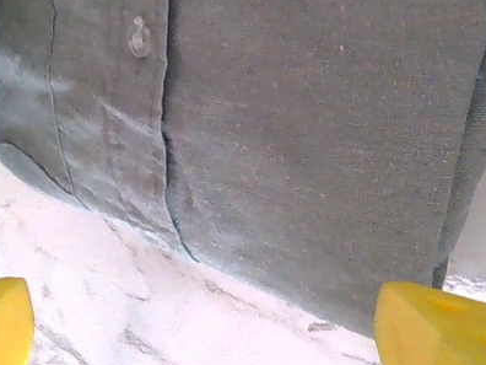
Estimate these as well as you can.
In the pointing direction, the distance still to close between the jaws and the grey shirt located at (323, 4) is 58 millimeters.
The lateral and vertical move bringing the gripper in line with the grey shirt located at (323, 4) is 31 millimeters right and 46 millimeters up.
